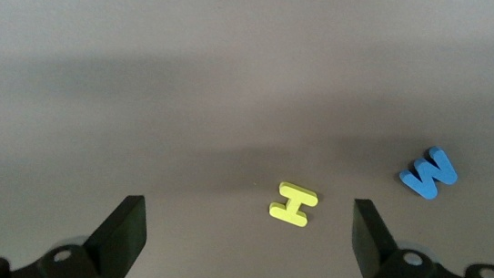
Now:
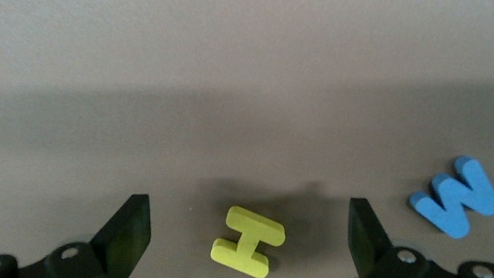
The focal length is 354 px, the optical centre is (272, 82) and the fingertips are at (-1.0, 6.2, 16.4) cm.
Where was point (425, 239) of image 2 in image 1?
[408, 199]
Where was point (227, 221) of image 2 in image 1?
[280, 191]
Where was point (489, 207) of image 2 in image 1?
[451, 180]
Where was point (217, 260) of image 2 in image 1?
[274, 215]
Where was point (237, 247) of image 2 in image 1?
[287, 207]
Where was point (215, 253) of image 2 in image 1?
[272, 212]
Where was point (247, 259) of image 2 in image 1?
[293, 214]
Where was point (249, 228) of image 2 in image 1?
[294, 195]
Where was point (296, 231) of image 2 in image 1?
[324, 196]
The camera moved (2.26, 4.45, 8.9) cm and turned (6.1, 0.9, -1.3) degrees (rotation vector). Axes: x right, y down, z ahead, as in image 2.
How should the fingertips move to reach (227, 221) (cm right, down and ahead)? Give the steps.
In image 1: (280, 191)
Lens distortion: small
Corrected for the turn = (280, 191) rotated by (-6.1, -0.9, 1.3) degrees = (272, 234)
Disparity in x = 272 - 227 = 45 px
Pixels from centre = 272 - 272 = 0 px
Depth = (focal length · move right - pixels from centre · move ahead) / disparity = (354 · 2.26 - 0 · 8.9) / 45 = (800.04 - 0) / 45 = 800.04 / 45 = 17.8 cm
Right of the camera = (x - centre x) · depth / focal length = (227 - 272) · 17.8 / 354 = -2.3 cm
Down from the camera = (y - centre y) · depth / focal length = (221 - 82) · 17.8 / 354 = 7.0 cm
From the fingertips = (right, down, depth) - fingertips = (-2.3, 7.0, 17.8) - (-1.0, 6.2, 16.4) = (-1.3, 0.8, 1.4) cm
Between the fingers? maybe
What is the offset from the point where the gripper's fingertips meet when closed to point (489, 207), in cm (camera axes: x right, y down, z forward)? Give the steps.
In image 1: (451, 180)
Lens distortion: small
Corrected for the turn = (451, 180) rotated by (-6.1, -0.9, 1.3) degrees = (448, 225)
Disparity in x = 448 - 489 = -41 px
Pixels from centre = 448 - 272 = 176 px
Depth = (focal length · move right - pixels from centre · move ahead) / disparity = (354 · 2.26 - 176 · 8.9) / (-41) = (800.04 - 1566.4) / (-41) = -766.36 / (-41) = 18.7 cm
Right of the camera ≈ 11.6 cm
Down from the camera ≈ 6.7 cm
From the fingertips = (right, down, depth) - fingertips = (11.6, 6.7, 18.7) - (-1.0, 6.2, 16.4) = (12.6, 0.5, 2.3) cm
Between the fingers? no
